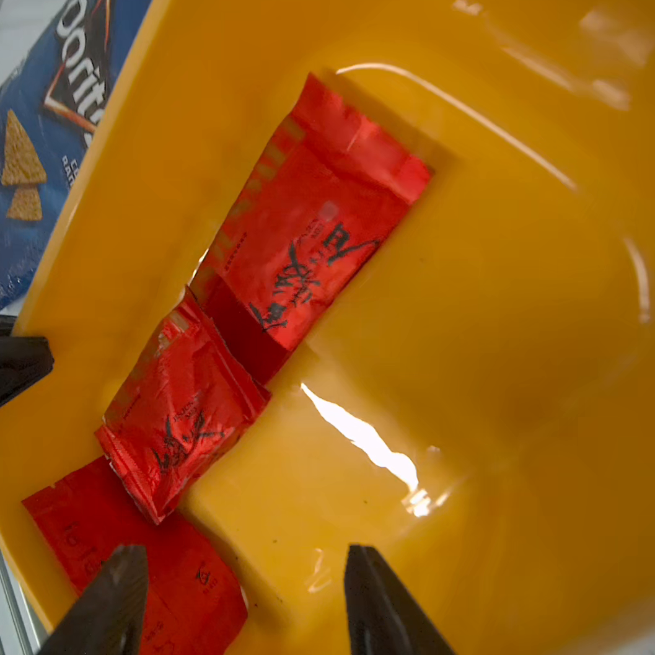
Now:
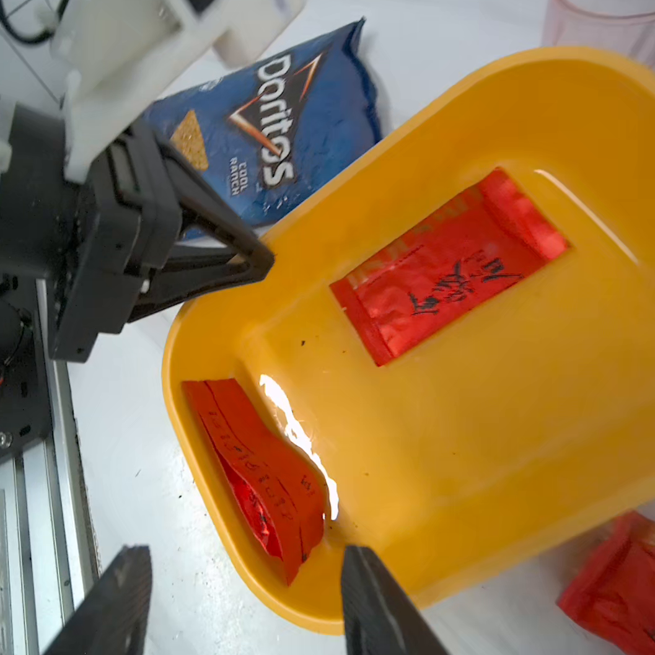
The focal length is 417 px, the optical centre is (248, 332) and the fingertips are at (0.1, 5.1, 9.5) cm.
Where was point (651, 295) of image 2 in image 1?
[587, 212]
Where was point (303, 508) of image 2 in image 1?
[195, 615]
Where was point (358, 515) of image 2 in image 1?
[280, 587]
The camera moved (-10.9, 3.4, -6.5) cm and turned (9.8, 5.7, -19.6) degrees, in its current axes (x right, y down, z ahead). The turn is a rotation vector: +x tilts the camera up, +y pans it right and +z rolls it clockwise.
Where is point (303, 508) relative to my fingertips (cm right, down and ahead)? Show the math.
Match in image 1: (195, 615)
Lens distortion: small
Corrected for the turn = (195, 615) rotated by (-9.8, -5.7, 19.6) degrees = (19, 694)
Disparity in x = 19 − 303 = -284 px
Pixels from centre = 19 − 248 = -229 px
Depth = (focal length × move right − pixels from centre × move ahead) / disparity = (417 × (-10.9) − (-229) × (-6.5)) / (-284) = (-4545.3 − 1488.5) / (-284) = -6033.8 / (-284) = 21.2 cm
Right of the camera ≈ 2.8 cm
Down from the camera ≈ 8.4 cm
From the fingertips = (right, down, depth) − fingertips = (2.8, 8.4, 21.2) − (0.1, 5.1, 9.5) = (2.7, 3.3, 11.7) cm
If I closed now, would that point be between the fingertips? no
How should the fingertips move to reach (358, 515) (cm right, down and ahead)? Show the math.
Match in image 1: (280, 587)
Lens distortion: small
Corrected for the turn = (280, 587) rotated by (-9.8, -5.7, 19.6) degrees = (127, 687)
Disparity in x = 127 − 358 = -231 px
Pixels from centre = 127 − 248 = -121 px
Depth = (focal length × move right − pixels from centre × move ahead) / disparity = (417 × (-10.9) − (-121) × (-6.5)) / (-231) = (-4545.3 − 786.5) / (-231) = -5331.8 / (-231) = 23.1 cm
Right of the camera ≈ 6.1 cm
Down from the camera ≈ 9.4 cm
From the fingertips = (right, down, depth) − fingertips = (6.1, 9.4, 23.1) − (0.1, 5.1, 9.5) = (6.0, 4.3, 13.6) cm
If I closed now, would that point be between the fingertips? no
